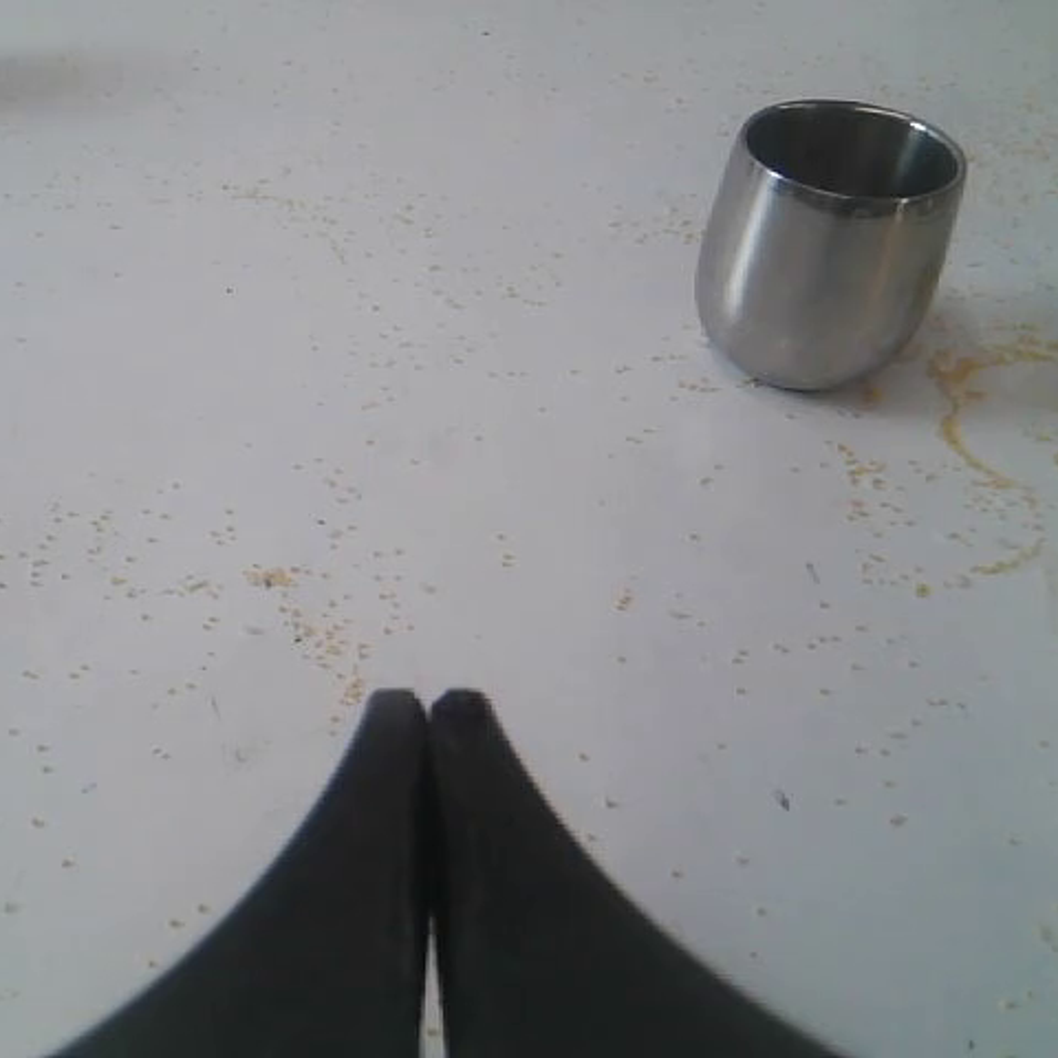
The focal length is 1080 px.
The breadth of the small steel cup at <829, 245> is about 7.1cm.
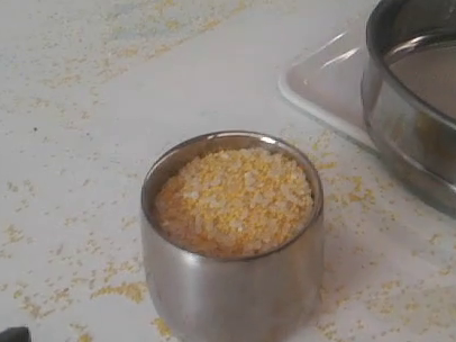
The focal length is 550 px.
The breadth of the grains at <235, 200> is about 5.9cm.
